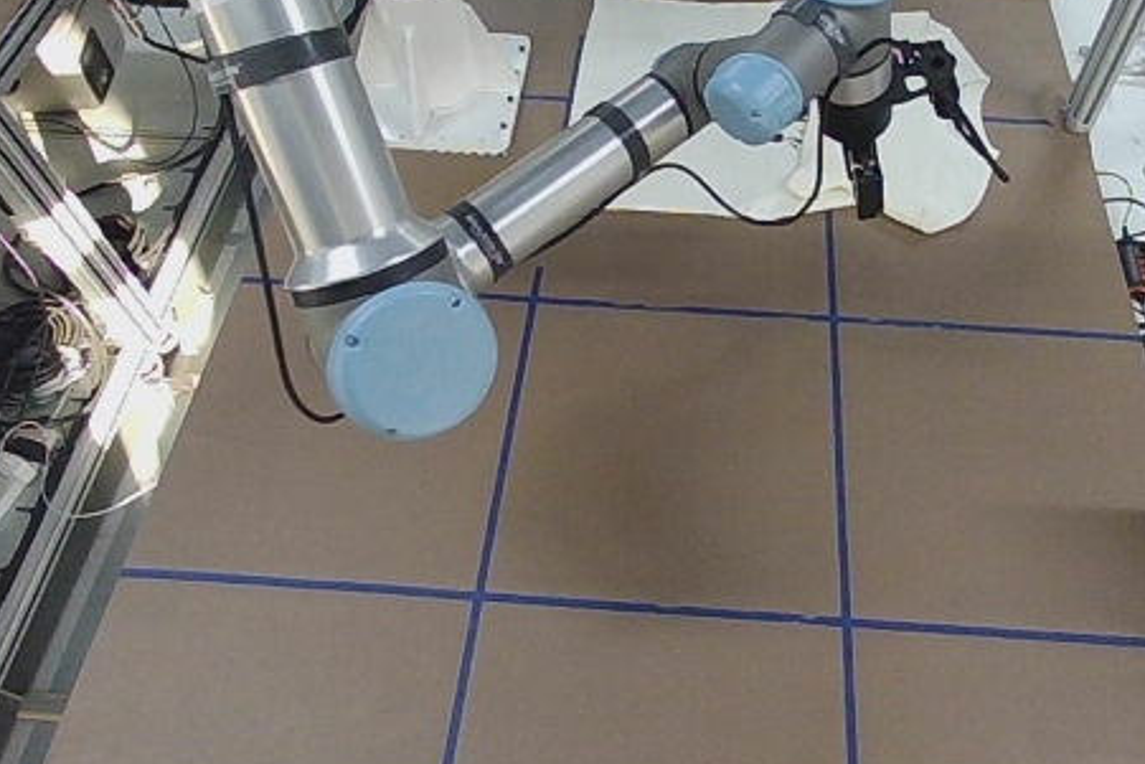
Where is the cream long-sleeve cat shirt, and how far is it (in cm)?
(927, 163), 139.9 cm
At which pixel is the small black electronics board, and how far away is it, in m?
(1143, 260), 1.375 m
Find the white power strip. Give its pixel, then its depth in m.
(8, 475), 1.846 m
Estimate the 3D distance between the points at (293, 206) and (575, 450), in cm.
56.0
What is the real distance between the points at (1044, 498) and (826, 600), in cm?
29.2
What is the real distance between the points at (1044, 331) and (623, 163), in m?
0.666
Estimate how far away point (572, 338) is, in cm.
121.9
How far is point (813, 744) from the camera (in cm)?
93.5
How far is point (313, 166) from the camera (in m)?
0.620
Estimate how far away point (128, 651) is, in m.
0.986
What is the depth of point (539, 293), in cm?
125.9
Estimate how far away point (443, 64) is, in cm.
136.5
